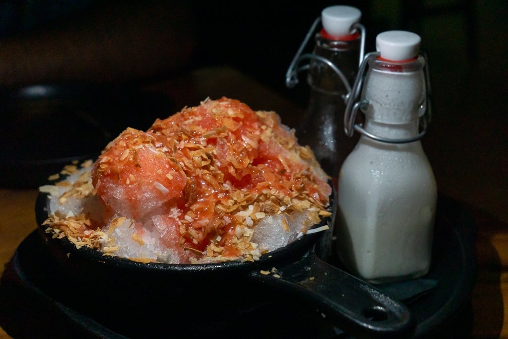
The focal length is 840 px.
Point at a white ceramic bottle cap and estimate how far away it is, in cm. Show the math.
Location: (398, 45)
Opposite edges: (376, 44), (419, 45)
Size in the image = √((419 − 376)² + (45 − 44)²) = 43 px
True size ≈ 2.3 cm
Distance from the camera = focal length × true size ÷ size in the image = 840 × 2.3 ÷ 43 = 44.9 cm
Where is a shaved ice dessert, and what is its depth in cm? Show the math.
Location: (192, 188)
Opposite edges: (49, 207), (324, 172)
Size in the image = √((324 − 49)² + (207 − 172)²) = 277 px
True size ≈ 14.2 cm
Distance from the camera = focal length × true size ÷ size in the image = 840 × 14.2 ÷ 277 = 43.1 cm
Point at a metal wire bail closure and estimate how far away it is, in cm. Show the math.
Location: (365, 102)
Opposite edges: (346, 102), (430, 110)
Size in the image = √((430 − 346)² + (110 − 102)²) = 84 px
True size ≈ 4.9 cm
Distance from the camera = focal length × true size ÷ size in the image = 840 × 4.9 ÷ 84 = 49.0 cm
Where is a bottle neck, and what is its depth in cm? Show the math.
Location: (394, 98)
Opposite edges: (389, 136), (399, 63)
Size in the image = √((399 − 389)² + (136 − 63)²) = 74 px
True size ≈ 4.0 cm
Distance from the camera = focal length × true size ÷ size in the image = 840 × 4.0 ÷ 74 = 45.4 cm
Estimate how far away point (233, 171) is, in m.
0.441
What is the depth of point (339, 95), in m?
0.544
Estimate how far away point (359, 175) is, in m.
0.479
